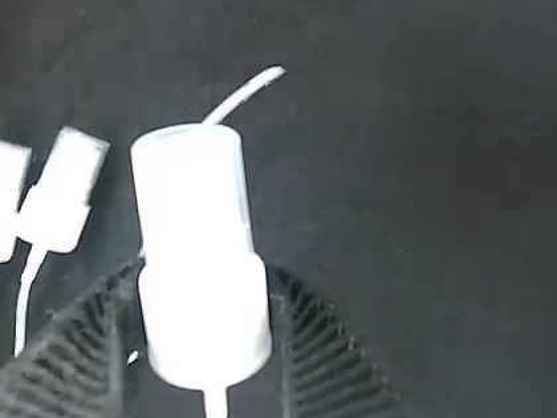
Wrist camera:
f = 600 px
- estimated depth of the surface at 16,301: 21.8 cm.
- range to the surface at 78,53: 20.8 cm.
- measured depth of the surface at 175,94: 21.1 cm.
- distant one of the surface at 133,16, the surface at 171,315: The surface at 133,16.
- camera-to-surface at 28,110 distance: 20.9 cm.
